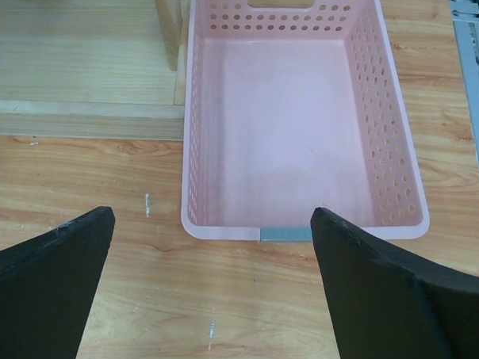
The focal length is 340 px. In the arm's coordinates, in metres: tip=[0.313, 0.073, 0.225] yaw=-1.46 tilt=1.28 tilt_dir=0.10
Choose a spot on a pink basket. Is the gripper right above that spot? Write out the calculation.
Pink basket: at (299, 141)
Spot straight below the gripper: (216, 276)
Error right in the image: about 0.096 m
Error up in the image: about 0.151 m
Image right, in the arm's axes = (cos(yaw), sin(yaw)) = (cos(-1.46), sin(-1.46)) = (0.111, -0.994)
Image up, in the arm's axes = (-sin(yaw), cos(yaw)) = (0.994, 0.111)
Move = error right * image right + error up * image up = 0.096 * (0.111, -0.994) + 0.151 * (0.994, 0.111) = (0.161, -0.079) m
Goal = tip + move = (0.313, 0.073) + (0.161, -0.079) = (0.474, -0.006) m
Length of the move = sqrt(0.161^2 + (-0.079)^2) = 0.179 m
Lined up (within 0.02 m)? 0.179 >= 0.02, so no
